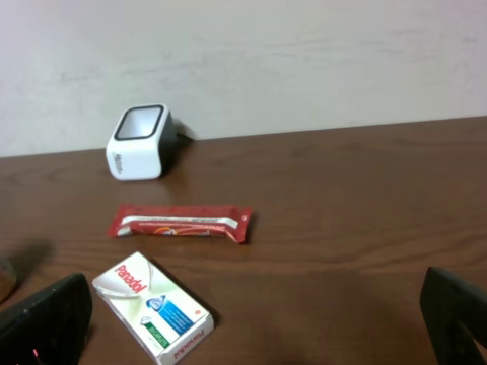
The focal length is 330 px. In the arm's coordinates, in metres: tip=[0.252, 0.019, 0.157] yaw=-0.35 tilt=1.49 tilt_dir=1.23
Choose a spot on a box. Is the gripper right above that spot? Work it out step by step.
Box: pixel (166, 319)
Going straight down, the gripper lands: below the picture
Gap right in the picture ≈ -0.089 m
Gap up in the picture ≈ 0.109 m
Picture right, in the arm's axes = (cos(yaw), sin(yaw)) = (cos(-0.35), sin(-0.35)) = (0.939, -0.343)
Picture up, in the arm's axes = (-sin(yaw), cos(yaw)) = (0.343, 0.939)
Move = gap right × picture right + gap up × picture up = -0.089 × (0.939, -0.343) + 0.109 × (0.343, 0.939) = (-0.046, 0.133) m
Target = tip + move = (0.252, 0.019) + (-0.046, 0.133) = (0.206, 0.152) m
Length of the move = √((-0.046)² + 0.133²) = 0.141 m
Lined up (within 0.02 m)? 0.141 ≥ 0.02, so no
